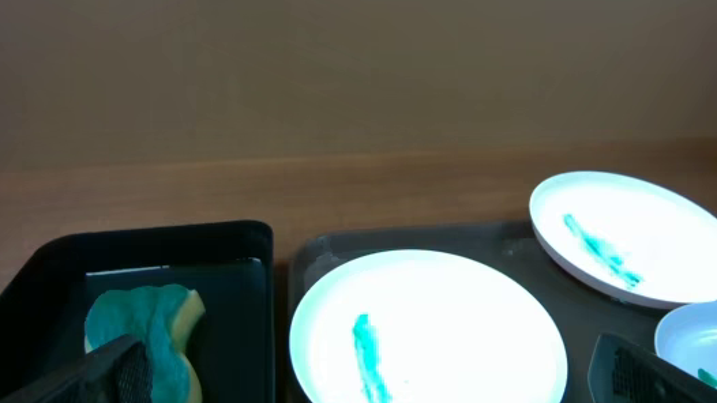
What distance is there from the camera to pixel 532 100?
62.9 cm

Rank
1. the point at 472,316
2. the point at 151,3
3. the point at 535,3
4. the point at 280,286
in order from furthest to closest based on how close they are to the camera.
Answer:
the point at 535,3
the point at 151,3
the point at 280,286
the point at 472,316

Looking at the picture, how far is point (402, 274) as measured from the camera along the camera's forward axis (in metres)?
0.368

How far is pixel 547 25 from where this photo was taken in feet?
1.896

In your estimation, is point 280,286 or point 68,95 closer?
point 280,286

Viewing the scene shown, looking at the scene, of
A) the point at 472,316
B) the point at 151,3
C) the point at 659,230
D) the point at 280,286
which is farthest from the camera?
the point at 151,3

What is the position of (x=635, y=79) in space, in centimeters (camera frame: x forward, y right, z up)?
(63.8, 41.1, 18.1)

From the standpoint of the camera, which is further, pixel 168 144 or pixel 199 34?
pixel 168 144

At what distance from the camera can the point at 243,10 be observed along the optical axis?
0.518 metres

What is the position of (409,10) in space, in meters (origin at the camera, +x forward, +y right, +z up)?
(0.544, 0.064, 0.237)

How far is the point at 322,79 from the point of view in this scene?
0.570 metres

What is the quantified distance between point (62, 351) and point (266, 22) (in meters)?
0.396

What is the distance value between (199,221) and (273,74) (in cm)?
21.0

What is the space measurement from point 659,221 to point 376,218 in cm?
28.6

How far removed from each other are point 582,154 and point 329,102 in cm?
37.3

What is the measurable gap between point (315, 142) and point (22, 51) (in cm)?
34.8

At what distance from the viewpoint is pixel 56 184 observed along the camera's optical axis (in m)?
0.539

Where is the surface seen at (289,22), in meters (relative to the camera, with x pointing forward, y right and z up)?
(0.531, -0.082, 0.215)

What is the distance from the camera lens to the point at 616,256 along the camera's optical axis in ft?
1.297

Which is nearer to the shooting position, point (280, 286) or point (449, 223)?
point (280, 286)

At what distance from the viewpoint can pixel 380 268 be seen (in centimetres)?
36.8

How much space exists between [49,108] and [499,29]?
0.569 metres

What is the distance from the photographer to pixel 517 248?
42.3cm
